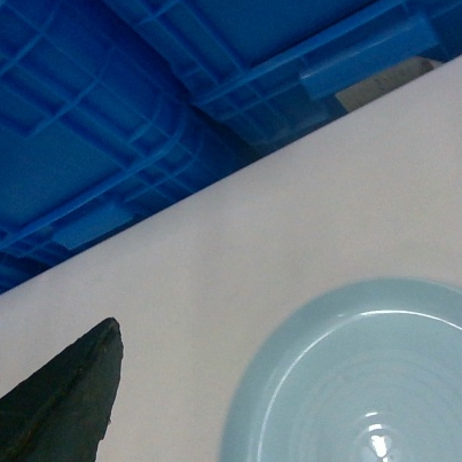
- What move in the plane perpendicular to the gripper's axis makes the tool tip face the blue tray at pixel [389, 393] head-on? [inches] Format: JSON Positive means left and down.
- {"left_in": -2.1, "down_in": 4.9}
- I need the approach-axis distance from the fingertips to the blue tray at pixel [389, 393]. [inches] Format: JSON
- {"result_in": 3.6}
